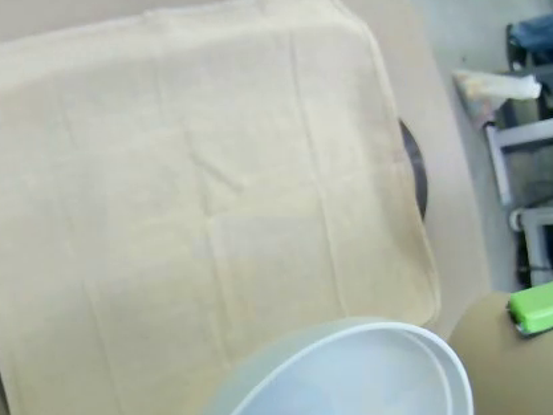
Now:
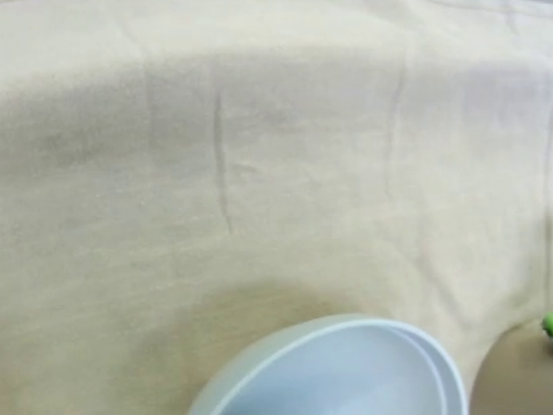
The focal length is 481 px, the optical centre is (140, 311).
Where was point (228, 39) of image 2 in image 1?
[43, 66]
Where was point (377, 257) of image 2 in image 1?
[145, 158]
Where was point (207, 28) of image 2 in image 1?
[33, 63]
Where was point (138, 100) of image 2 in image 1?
[0, 102]
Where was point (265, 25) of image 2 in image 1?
[64, 54]
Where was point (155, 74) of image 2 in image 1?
[7, 89]
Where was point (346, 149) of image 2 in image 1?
[115, 105]
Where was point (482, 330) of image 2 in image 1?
[246, 196]
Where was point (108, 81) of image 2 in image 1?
out of view
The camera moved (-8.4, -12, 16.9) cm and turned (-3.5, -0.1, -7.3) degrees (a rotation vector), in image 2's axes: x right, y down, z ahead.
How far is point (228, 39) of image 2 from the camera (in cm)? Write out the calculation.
In image 1: (43, 66)
Lens distortion: too large to triangulate
Depth ≈ 16.2 cm
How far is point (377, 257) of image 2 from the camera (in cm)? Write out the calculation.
In image 1: (145, 158)
Lens distortion: too large to triangulate
Depth ≈ 19.5 cm
